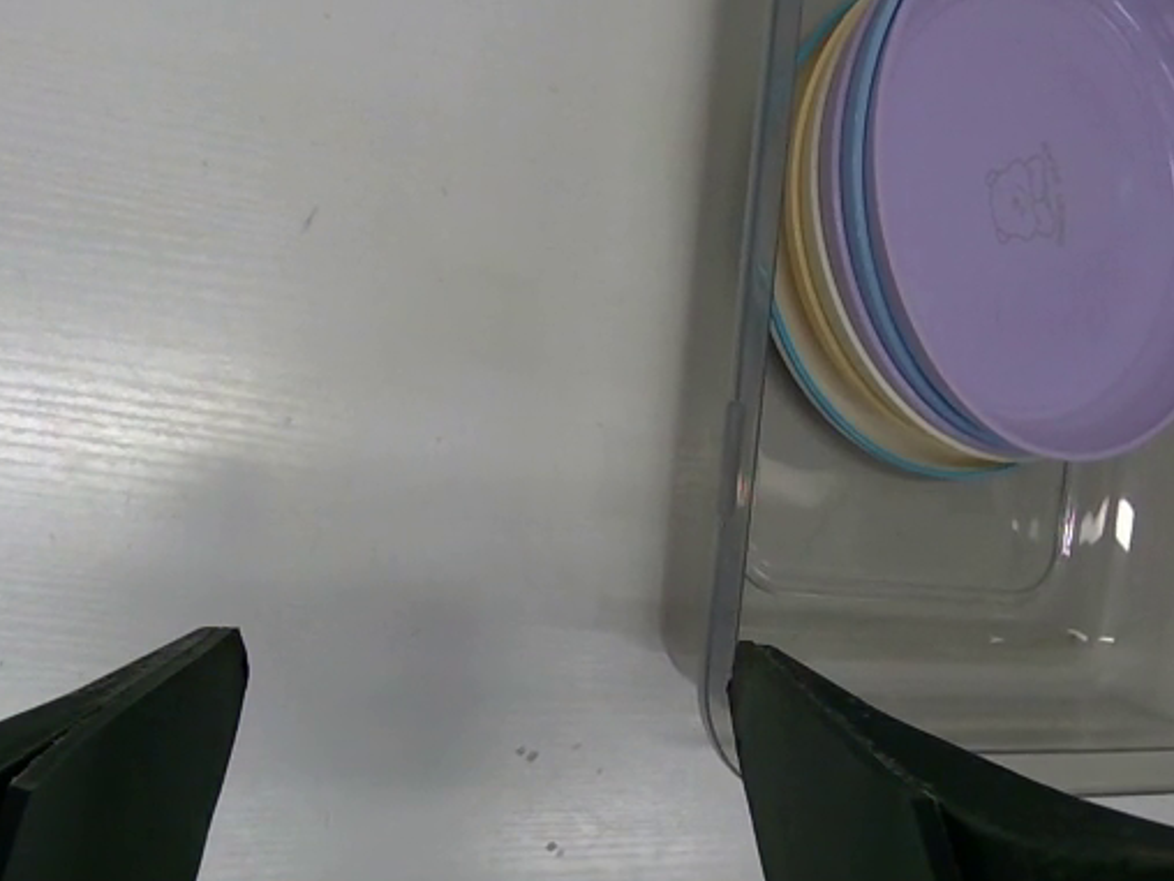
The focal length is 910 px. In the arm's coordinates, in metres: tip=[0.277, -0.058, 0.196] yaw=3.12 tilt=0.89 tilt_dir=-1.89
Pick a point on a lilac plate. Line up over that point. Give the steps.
Lilac plate: pixel (1059, 163)
Where the gripper would land: (329, 578)
Error right in the image ~ 0.268 m
Error up in the image ~ 0.159 m
Image right, in the arm's axes = (cos(yaw), sin(yaw)) = (cos(3.12), sin(3.12)) = (-1.000, 0.022)
Image up, in the arm's axes = (-sin(yaw), cos(yaw)) = (-0.022, -1.000)
Move = error right * image right + error up * image up = 0.268 * (-1.000, 0.022) + 0.159 * (-0.022, -1.000) = (-0.271, -0.153) m
New position = tip + move = (0.277, -0.058) + (-0.271, -0.153) = (0.006, -0.211) m
Length of the move = sqrt((-0.271)**2 + (-0.153)**2) = 0.311 m
Lined up before the move (within 0.02 m)? 0.311 >= 0.02, so no
